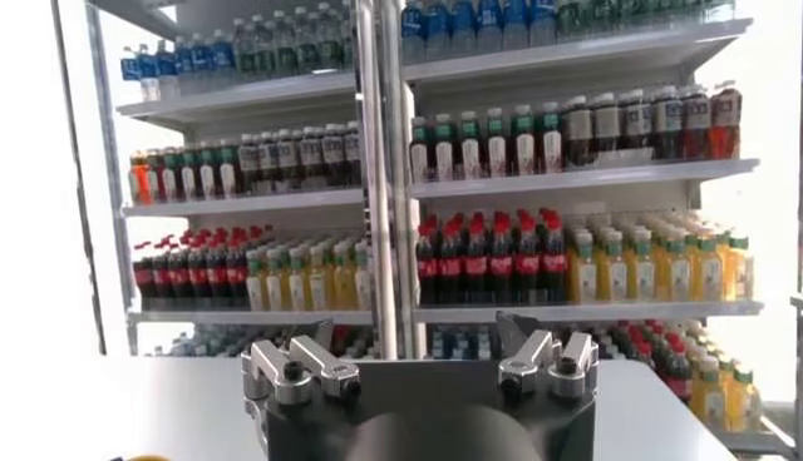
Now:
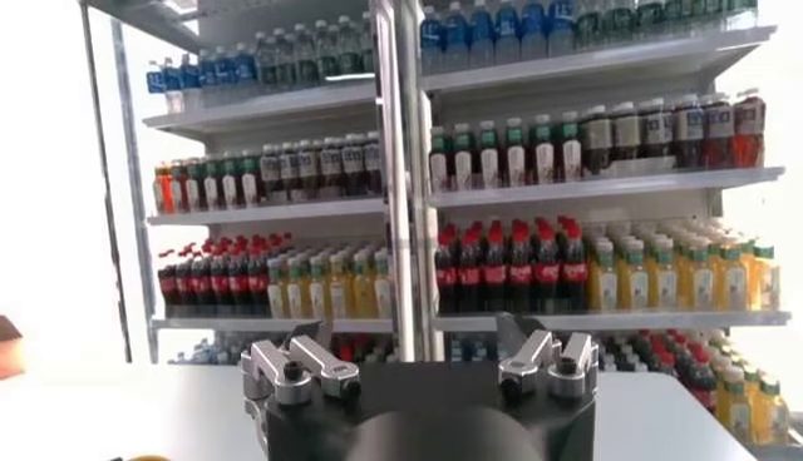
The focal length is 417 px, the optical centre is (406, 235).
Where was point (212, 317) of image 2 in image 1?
[190, 310]
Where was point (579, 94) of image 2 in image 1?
[561, 86]
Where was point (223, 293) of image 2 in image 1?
[202, 286]
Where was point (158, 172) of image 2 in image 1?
[134, 161]
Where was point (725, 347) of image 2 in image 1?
[702, 338]
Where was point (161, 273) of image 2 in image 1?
[136, 266]
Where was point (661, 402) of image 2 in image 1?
[632, 389]
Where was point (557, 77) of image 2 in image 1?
[539, 67]
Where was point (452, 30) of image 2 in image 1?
[433, 19]
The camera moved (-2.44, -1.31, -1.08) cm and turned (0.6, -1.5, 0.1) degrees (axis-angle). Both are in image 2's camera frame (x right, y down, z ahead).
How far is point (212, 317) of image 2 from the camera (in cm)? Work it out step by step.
Match in image 1: (190, 310)
Lens distortion: small
Without the rotation = (190, 310) rotated by (-0.6, 1.5, -0.1) degrees = (203, 314)
Shift in x = 203 - 212 = -9 px, too small to triangulate
Depth by eye: about 139.5 cm
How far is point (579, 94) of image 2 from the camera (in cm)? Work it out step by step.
Match in image 1: (561, 86)
Lens distortion: small
Without the rotation = (561, 86) rotated by (-0.6, 1.5, -0.1) degrees = (573, 89)
Shift in x = 573 - 579 = -6 px, too small to triangulate
Depth by eye: about 136.5 cm
